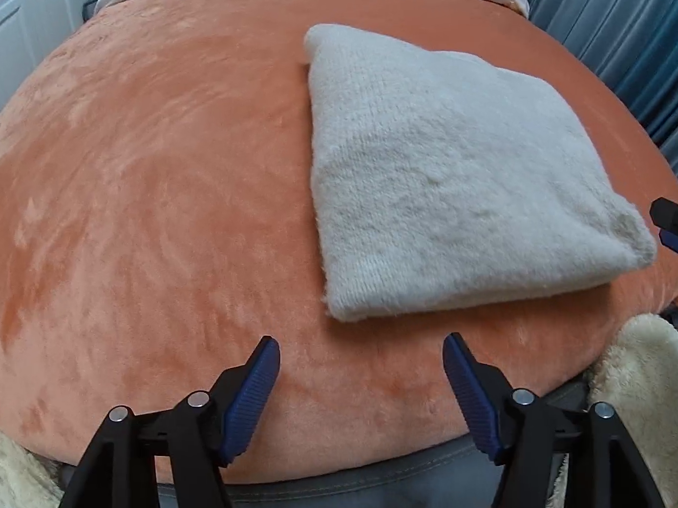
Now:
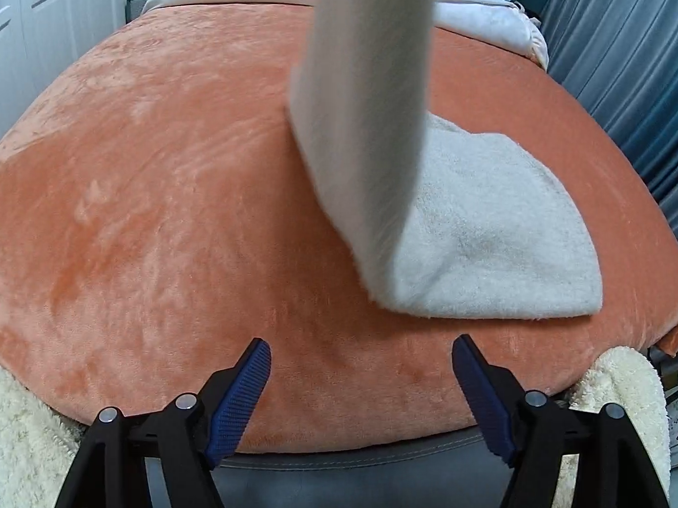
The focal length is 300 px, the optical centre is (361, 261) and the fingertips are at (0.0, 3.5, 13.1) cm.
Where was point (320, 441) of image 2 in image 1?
[284, 473]
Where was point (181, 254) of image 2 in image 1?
[105, 267]
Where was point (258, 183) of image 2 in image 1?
[186, 167]
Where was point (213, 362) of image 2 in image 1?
[144, 393]
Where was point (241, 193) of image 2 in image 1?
[167, 182]
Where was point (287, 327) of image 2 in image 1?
[219, 343]
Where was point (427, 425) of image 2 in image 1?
[414, 442]
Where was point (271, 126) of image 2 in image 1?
[207, 98]
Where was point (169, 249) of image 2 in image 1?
[93, 262]
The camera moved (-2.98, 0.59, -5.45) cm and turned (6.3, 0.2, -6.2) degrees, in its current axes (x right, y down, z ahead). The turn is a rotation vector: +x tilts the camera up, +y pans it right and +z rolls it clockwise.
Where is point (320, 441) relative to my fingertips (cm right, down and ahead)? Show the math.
Same point in image 1: (284, 473)
Lens distortion: too large to triangulate
Depth ≈ 16.5 cm
Right of the camera ≈ -2.6 cm
Down from the camera ≈ 11.5 cm
Offset = (right, down, depth) − fingertips = (-2.6, 11.5, 16.5) − (0.0, 3.5, 13.1) = (-2.6, 8.0, 3.4) cm
Is that point where the fingertips would close? no
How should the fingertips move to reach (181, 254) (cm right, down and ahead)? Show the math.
Same point in image 1: (105, 267)
Lens distortion: too large to triangulate
Depth ≈ 18.8 cm
Right of the camera ≈ -12.9 cm
Down from the camera ≈ -0.5 cm
Offset = (right, down, depth) − fingertips = (-12.9, -0.5, 18.8) − (0.0, 3.5, 13.1) = (-12.9, -4.0, 5.7) cm
Is that point where the fingertips would close? no
